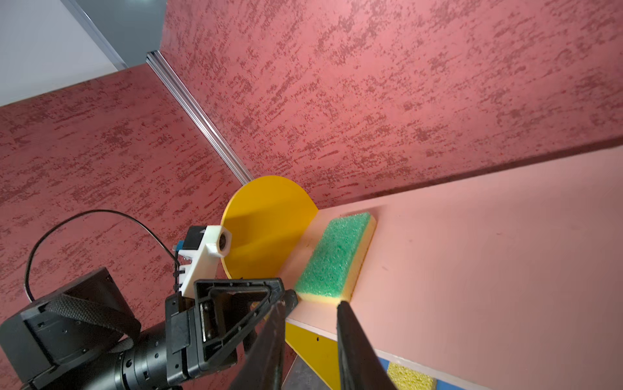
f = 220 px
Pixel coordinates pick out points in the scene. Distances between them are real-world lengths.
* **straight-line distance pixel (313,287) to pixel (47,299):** 9.1 inches
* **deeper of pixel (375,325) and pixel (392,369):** pixel (392,369)
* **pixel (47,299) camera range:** 7.1 inches
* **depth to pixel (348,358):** 2.7 inches
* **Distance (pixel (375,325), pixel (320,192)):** 16.9 inches
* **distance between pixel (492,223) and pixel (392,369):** 12.9 inches
